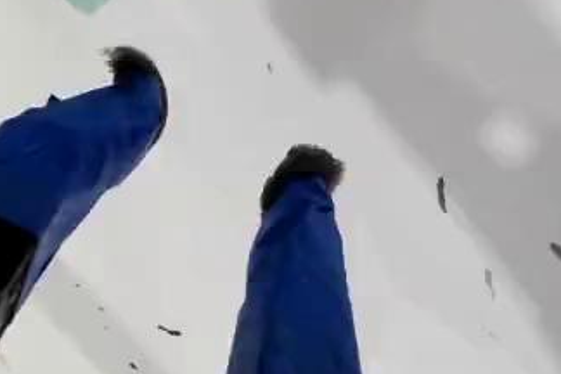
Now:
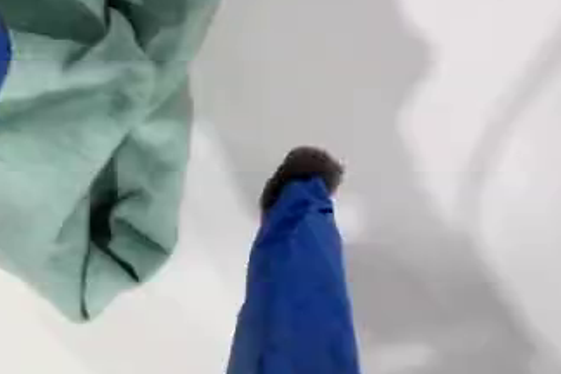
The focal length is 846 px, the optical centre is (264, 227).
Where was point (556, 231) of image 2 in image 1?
out of view
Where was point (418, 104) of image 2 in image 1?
out of view
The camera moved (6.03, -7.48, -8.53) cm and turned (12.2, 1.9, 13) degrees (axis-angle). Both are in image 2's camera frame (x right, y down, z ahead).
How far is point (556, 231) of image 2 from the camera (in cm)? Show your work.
In image 1: out of view, so can't triangulate
Depth by eye ≈ 23.9 cm
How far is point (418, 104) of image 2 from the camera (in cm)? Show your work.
In image 1: out of view, so can't triangulate
Depth by eye ≈ 23.9 cm
